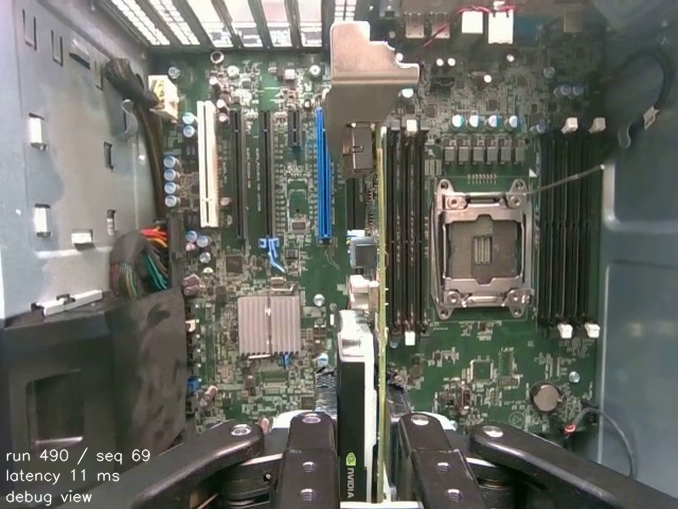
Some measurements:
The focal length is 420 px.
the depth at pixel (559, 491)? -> ~8.3 cm
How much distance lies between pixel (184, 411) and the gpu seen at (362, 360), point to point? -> ~20.8 cm
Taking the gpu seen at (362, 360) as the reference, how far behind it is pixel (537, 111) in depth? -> ~18.3 cm
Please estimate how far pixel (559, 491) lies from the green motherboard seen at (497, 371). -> ~24.9 cm
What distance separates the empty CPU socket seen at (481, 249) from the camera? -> ~30.7 cm
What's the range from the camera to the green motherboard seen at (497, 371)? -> ~31.7 cm
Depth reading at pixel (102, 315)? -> ~18.7 cm
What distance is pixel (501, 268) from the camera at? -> ~30.8 cm
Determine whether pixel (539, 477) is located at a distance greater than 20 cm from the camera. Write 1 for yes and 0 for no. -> 0
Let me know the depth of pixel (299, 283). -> ~30.7 cm
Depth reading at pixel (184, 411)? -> ~28.1 cm
